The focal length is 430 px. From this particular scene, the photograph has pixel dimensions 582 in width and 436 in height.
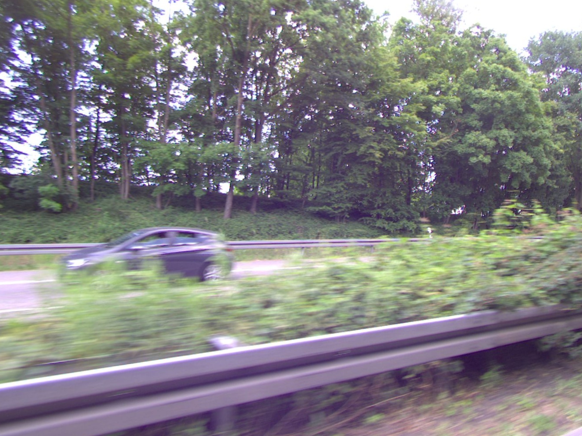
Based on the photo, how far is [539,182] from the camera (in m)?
33.5

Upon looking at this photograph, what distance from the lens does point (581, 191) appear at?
128 ft

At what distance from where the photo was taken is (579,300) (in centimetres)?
403

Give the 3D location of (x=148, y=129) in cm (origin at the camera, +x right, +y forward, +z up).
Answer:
(-1047, 3169, 629)

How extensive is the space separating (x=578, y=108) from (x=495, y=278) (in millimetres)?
35098

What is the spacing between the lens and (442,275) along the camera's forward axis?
4029 millimetres

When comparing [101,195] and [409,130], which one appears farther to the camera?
[409,130]

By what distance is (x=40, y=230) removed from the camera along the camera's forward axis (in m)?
16.8

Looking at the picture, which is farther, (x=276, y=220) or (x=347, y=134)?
(x=347, y=134)

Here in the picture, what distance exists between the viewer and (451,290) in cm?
353

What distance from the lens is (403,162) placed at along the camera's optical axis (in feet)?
80.1

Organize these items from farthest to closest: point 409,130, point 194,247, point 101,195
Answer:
point 409,130, point 101,195, point 194,247

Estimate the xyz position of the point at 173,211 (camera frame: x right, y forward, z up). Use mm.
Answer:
(-5613, 20630, 304)

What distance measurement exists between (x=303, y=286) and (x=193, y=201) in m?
19.9

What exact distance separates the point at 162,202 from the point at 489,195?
22.1 metres

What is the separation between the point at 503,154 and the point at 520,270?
25.8 m

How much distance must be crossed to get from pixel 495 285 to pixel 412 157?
824 inches

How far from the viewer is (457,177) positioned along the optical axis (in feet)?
102

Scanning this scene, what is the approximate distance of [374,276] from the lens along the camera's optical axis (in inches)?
155

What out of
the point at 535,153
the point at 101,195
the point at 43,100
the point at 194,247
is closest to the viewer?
the point at 194,247

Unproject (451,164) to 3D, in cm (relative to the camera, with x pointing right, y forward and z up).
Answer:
(1044, 2815, 337)

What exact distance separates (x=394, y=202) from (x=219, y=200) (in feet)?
35.2

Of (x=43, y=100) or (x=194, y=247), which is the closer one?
(x=194, y=247)
